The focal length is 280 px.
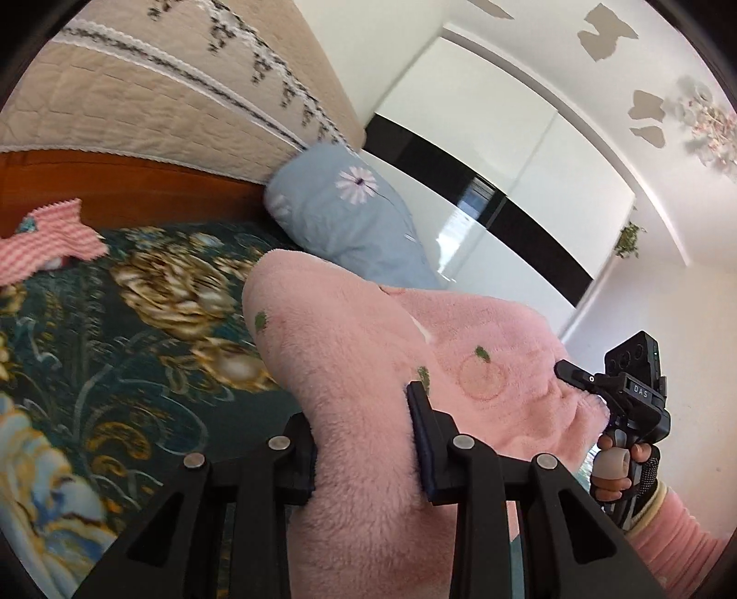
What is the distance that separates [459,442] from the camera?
0.080m

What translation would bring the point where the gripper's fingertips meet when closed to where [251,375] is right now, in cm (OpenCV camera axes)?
(-14.6, 3.8, 20.3)

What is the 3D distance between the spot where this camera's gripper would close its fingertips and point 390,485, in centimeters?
6.0

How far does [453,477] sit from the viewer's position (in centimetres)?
7.1

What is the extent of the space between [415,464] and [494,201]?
2038 millimetres

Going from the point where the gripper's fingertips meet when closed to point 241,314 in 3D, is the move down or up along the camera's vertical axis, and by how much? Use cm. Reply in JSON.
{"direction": "up", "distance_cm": 3.9}

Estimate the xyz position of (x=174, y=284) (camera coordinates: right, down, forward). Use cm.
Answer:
(-29.8, -5.1, 36.4)

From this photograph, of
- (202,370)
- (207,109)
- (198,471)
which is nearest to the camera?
(198,471)

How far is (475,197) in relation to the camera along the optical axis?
172.3 centimetres

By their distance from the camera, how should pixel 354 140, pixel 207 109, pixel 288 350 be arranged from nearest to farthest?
1. pixel 288 350
2. pixel 207 109
3. pixel 354 140

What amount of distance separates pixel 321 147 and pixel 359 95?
924 mm

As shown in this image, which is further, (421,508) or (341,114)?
(341,114)

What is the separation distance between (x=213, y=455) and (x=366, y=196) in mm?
802

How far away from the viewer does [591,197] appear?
156.5cm

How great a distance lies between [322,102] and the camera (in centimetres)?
76.9

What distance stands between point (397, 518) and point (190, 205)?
714mm

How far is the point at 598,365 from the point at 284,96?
370.5 cm

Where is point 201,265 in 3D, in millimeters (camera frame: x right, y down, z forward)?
(-306, -96, 456)

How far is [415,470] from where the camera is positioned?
8.0 centimetres

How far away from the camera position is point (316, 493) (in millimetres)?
70

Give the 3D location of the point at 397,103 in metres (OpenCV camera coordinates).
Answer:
(0.216, -1.514, 1.581)

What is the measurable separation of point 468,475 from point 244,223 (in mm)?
877

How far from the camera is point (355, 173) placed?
0.822 m

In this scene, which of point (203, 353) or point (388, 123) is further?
point (388, 123)

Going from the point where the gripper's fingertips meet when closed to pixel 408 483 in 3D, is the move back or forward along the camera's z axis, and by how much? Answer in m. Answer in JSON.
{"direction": "back", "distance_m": 0.055}

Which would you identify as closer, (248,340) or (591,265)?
(248,340)

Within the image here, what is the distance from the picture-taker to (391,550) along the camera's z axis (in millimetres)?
61
